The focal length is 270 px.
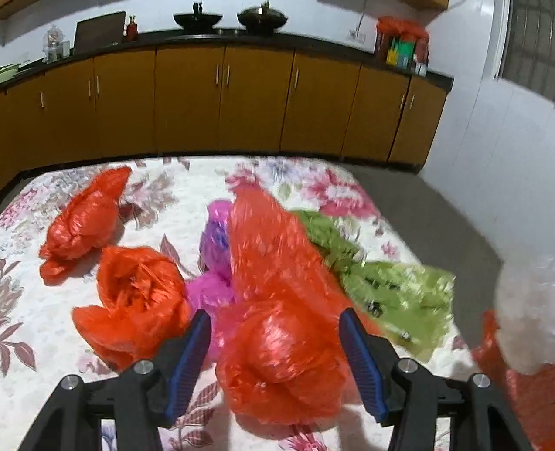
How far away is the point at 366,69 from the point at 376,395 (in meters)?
1.739

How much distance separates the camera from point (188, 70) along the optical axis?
48.31 inches

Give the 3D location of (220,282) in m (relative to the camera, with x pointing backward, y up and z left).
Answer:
(-0.174, -0.038, 0.038)

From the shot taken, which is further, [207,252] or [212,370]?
[207,252]

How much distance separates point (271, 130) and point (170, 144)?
24.14 inches

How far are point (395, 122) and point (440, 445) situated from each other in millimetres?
1885

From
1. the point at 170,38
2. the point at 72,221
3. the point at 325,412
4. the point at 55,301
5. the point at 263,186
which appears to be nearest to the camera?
the point at 325,412

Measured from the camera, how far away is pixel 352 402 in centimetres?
13.7

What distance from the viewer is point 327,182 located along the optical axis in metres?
0.370

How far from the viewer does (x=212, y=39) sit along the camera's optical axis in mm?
1149

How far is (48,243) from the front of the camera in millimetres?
174

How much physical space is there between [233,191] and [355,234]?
0.152 meters

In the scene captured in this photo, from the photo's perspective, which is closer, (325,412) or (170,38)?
(325,412)

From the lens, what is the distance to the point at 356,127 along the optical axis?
1617 mm

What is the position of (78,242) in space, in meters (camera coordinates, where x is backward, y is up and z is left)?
(-0.182, -0.011, 0.169)

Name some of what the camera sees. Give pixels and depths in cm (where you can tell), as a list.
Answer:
- red bag (282, 357): 9.9 cm
- table (7, 357)

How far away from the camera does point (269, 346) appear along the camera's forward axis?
0.102 meters

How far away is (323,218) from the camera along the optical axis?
0.906 feet
